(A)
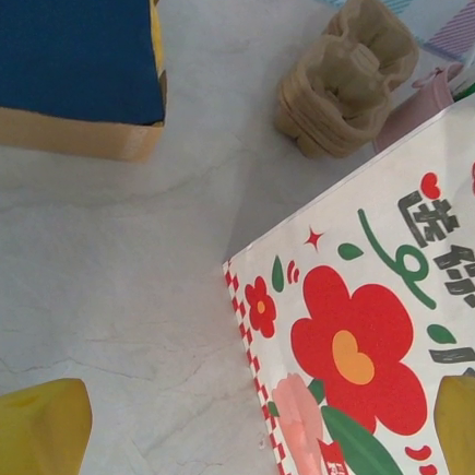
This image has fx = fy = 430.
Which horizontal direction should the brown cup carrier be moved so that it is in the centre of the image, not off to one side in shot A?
left
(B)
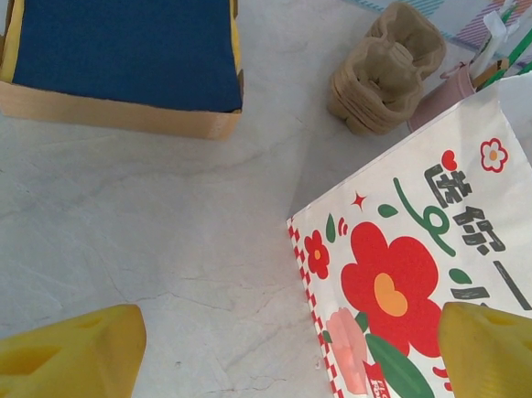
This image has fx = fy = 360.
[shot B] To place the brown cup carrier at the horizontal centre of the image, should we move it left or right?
left
